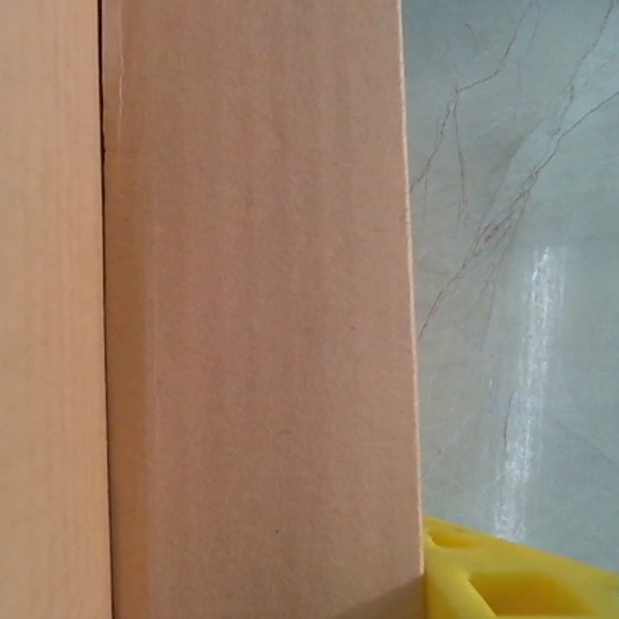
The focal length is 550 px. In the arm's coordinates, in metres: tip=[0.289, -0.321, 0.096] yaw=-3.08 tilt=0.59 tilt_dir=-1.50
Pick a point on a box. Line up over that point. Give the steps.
Box: pixel (264, 350)
Where the gripper would land: (260, 543)
Error right in the picture ≈ 0.001 m
Error up in the picture ≈ 0.030 m
Picture right, in the arm's axes = (cos(yaw), sin(yaw)) = (cos(-3.08), sin(-3.08)) = (-0.998, -0.062)
Picture up, in the arm's axes = (-sin(yaw), cos(yaw)) = (0.062, -0.998)
Move = error right · picture right + error up · picture up = 0.001 · (-0.998, -0.062) + 0.030 · (0.062, -0.998) = (0.001, -0.030) m
Goal = tip + move = (0.289, -0.321) + (0.001, -0.030) = (0.290, -0.351) m
Distance to move = √(0.001² + (-0.030)²) = 0.030 m
Lined up before the move (within 0.02 m)? 0.030 ≥ 0.02, so no
